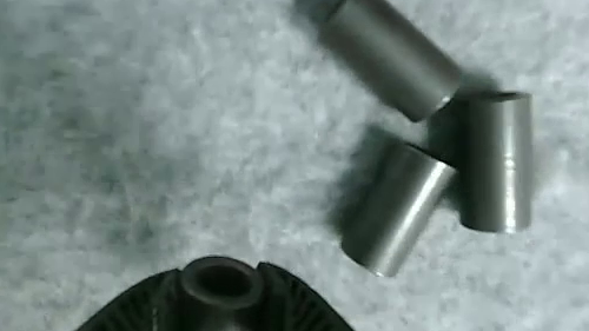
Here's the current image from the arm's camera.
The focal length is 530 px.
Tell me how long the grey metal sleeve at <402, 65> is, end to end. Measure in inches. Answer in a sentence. The maximum extent of the grey metal sleeve at <402, 65> is roughly 1.4 inches.
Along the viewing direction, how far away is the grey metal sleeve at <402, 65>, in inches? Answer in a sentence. The grey metal sleeve at <402, 65> sits 5.0 inches from the camera.
